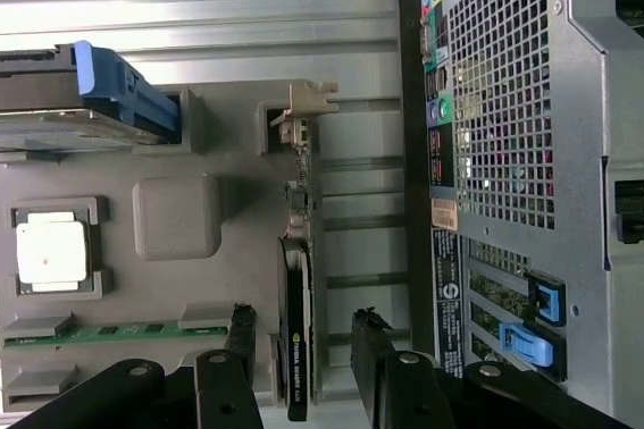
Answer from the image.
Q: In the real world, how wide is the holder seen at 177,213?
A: 3.0 cm
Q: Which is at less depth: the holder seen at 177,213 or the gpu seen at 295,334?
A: the holder
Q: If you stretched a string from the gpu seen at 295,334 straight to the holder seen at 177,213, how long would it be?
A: 10.3 cm
